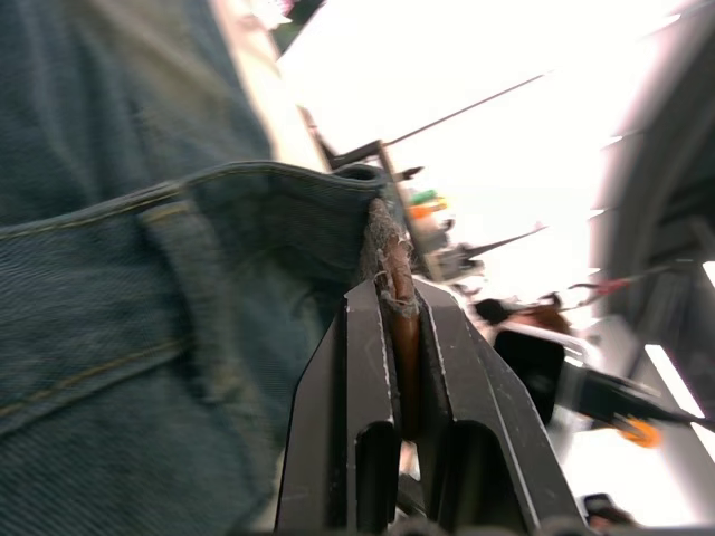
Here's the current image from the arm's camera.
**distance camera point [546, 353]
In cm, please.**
20.8 cm

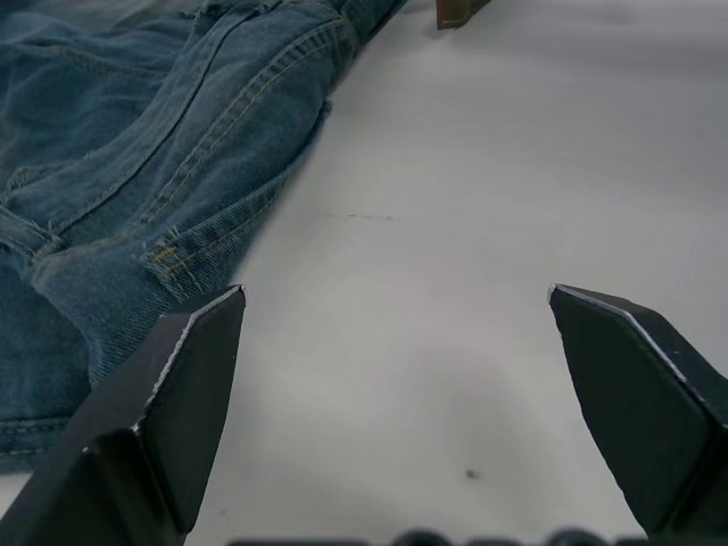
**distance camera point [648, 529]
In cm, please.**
6.8 cm

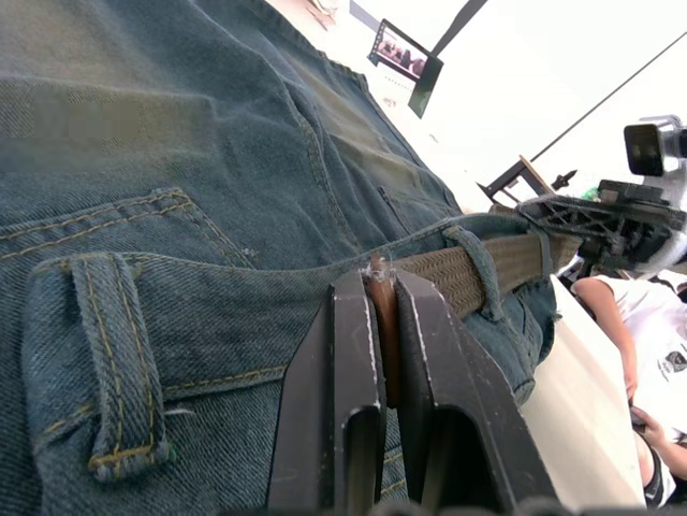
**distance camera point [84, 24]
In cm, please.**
19.8 cm

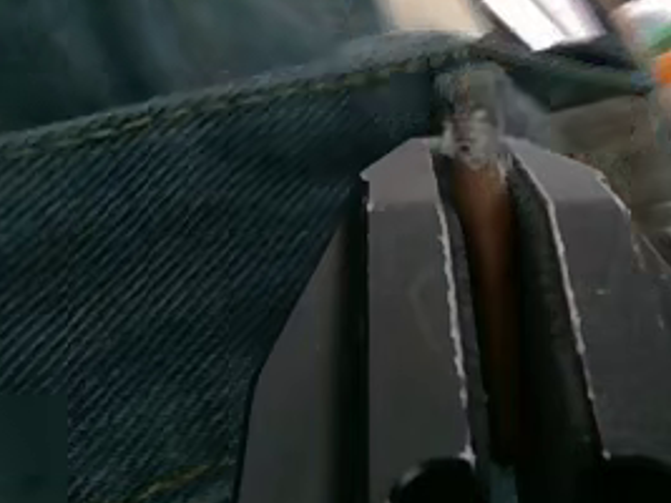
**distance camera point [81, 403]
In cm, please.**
10.6 cm

